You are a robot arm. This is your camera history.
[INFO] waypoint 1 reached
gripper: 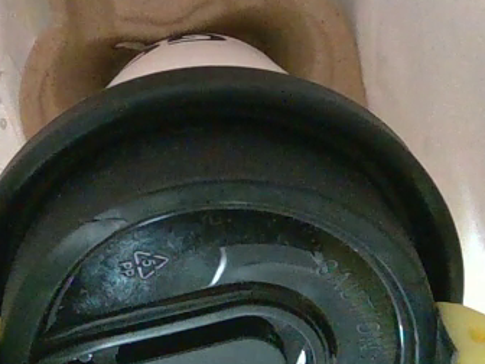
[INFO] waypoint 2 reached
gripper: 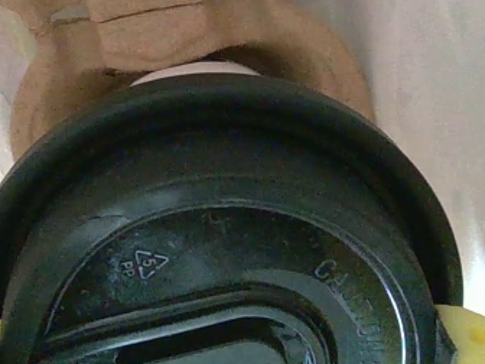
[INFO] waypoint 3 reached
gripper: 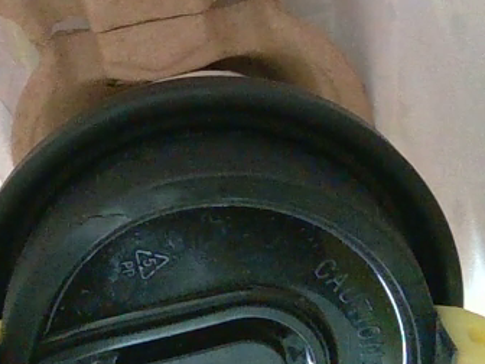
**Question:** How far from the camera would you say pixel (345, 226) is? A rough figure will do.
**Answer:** Somewhere near 78 millimeters.

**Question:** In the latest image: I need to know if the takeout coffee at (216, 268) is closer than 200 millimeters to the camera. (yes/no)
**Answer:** yes

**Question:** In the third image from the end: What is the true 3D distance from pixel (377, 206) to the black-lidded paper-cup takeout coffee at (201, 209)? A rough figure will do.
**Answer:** Roughly 27 millimeters in a straight line.

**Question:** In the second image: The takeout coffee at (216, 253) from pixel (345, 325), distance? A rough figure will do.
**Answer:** Just about 22 millimeters.

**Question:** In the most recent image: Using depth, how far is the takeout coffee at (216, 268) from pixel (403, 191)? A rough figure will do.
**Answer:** Straight line: 35 millimeters.

